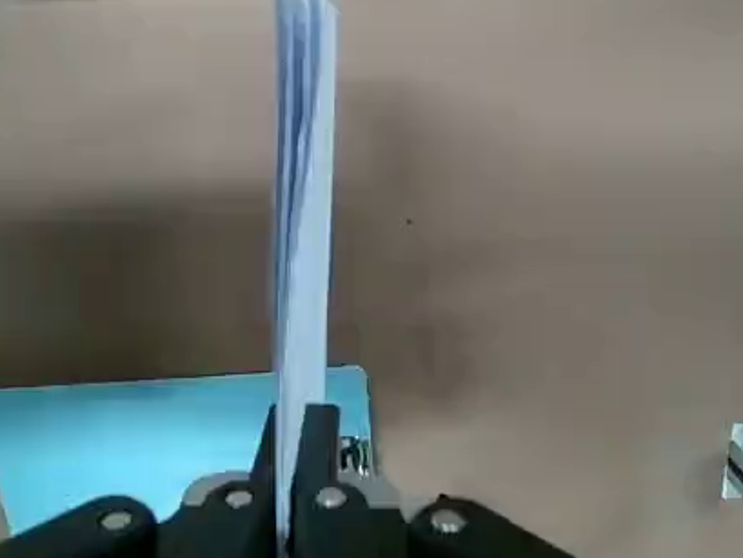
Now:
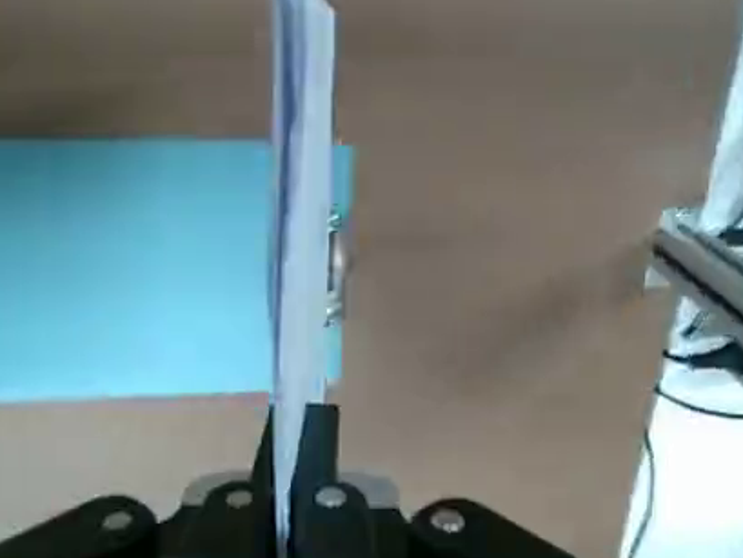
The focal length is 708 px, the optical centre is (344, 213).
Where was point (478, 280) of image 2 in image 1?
[547, 494]
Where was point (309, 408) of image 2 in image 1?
on the gripper
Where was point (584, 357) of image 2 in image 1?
out of view
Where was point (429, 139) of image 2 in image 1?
[486, 370]
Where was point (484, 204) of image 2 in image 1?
[546, 425]
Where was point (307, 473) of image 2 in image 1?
on the gripper
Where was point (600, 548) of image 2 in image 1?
out of view
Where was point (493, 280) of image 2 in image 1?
[561, 494]
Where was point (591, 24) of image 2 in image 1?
[638, 258]
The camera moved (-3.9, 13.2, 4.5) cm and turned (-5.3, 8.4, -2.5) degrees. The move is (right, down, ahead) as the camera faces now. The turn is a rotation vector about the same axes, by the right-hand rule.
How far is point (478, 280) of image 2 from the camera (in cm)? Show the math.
In image 1: (547, 494)
Lens distortion: small
Corrected for the turn = (547, 494) rotated by (5.3, -8.4, 2.5) degrees = (424, 420)
Disparity in y = 420 − 280 = 140 px
Pixels from centre = 420 − 213 = 207 px
Depth = (focal length × move down − pixels from centre × move ahead) / disparity = (708 × 13.2 − 207 × 4.5) / 140 = (9345.6 − 931.5) / 140 = 8414.1 / 140 = 60.1 cm
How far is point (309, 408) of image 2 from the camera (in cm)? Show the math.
In image 1: it moves with the camera, so can't triangulate
Depth ≈ 14.9 cm
